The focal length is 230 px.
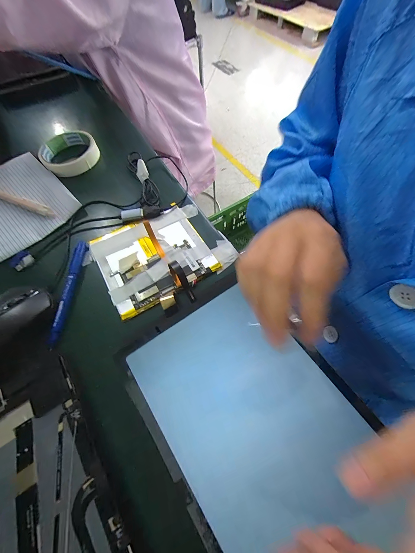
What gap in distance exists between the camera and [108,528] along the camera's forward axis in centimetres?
17.1

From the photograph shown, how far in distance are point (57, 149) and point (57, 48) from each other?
0.641 ft

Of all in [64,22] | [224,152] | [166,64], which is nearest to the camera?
[64,22]

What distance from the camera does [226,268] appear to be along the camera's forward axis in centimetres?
28.5

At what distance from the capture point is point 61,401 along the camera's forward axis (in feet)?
0.696

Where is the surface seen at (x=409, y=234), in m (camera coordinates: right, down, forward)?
(0.141, -0.029, 0.162)

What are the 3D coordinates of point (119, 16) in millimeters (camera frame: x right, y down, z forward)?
(-162, -477, 426)

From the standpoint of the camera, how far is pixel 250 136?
1558mm

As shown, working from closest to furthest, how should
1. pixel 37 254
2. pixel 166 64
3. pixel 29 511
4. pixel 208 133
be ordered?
pixel 29 511 < pixel 37 254 < pixel 166 64 < pixel 208 133

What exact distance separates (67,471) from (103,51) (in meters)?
0.677

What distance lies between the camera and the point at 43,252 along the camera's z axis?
307mm

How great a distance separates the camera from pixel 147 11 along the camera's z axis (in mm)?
477

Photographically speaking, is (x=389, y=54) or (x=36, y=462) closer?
(x=389, y=54)

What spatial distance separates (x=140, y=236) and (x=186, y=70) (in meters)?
0.596

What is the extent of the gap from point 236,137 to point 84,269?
1.613 m

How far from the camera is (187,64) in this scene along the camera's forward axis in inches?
24.33

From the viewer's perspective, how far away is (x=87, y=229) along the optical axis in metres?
0.322

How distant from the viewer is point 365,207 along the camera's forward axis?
18.8cm

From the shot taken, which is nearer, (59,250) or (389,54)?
(389,54)

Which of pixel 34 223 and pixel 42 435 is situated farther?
pixel 34 223

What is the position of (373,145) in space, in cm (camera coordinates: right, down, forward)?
(12.3, -9.7, 17.2)

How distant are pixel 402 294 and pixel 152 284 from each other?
0.232 m

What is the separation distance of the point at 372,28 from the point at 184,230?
0.238m
